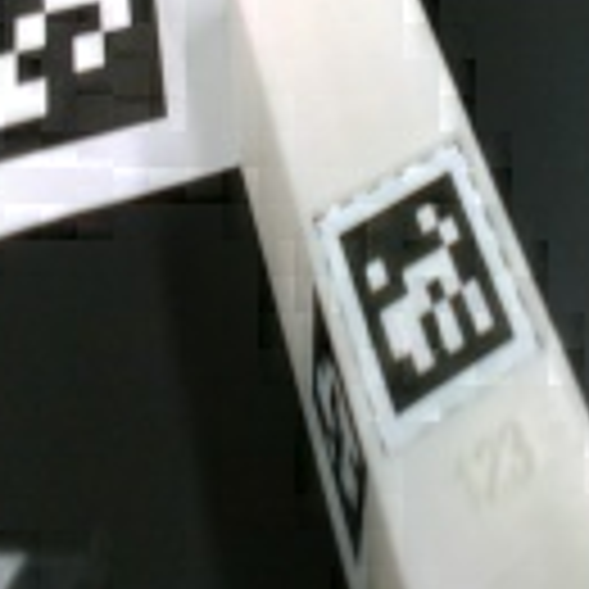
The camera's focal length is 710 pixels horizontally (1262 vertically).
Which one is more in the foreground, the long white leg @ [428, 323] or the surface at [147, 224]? the long white leg @ [428, 323]
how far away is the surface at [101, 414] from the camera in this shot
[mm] 133mm
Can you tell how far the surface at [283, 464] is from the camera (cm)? 12.9cm
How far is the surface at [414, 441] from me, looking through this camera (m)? 0.096m
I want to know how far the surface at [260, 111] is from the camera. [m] 0.124m
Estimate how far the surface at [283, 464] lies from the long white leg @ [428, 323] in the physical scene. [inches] 1.5in
